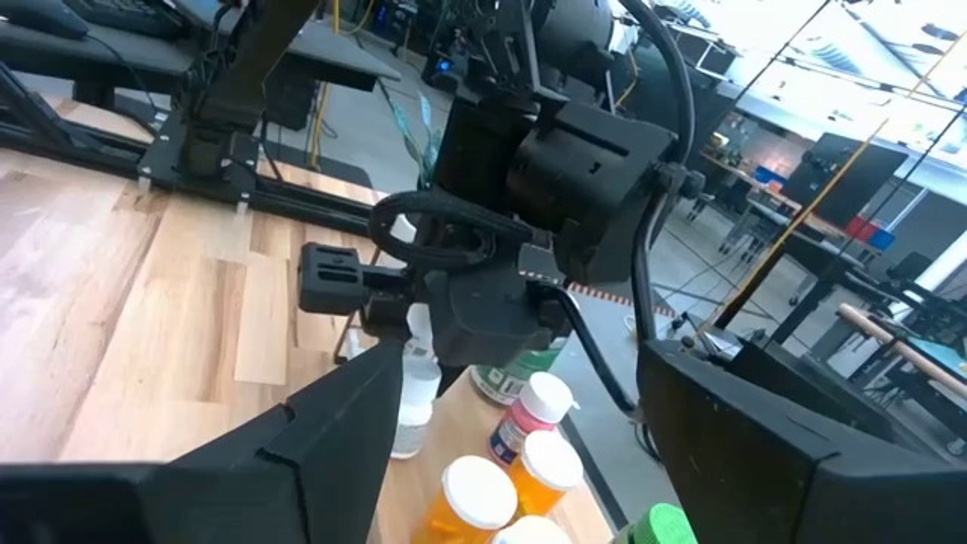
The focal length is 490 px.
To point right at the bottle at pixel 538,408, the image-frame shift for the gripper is down.
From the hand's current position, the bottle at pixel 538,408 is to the right.
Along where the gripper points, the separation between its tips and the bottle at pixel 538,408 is 21 centimetres.
